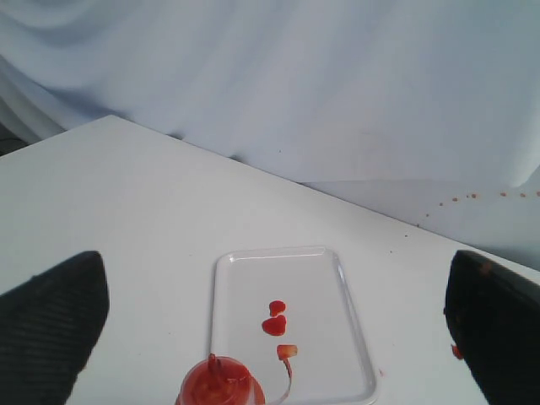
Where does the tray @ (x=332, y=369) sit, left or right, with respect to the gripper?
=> Right
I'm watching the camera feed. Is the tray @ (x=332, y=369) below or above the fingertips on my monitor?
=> Below
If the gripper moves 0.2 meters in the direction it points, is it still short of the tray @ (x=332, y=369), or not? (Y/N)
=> Y
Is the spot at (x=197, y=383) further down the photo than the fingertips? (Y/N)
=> Y
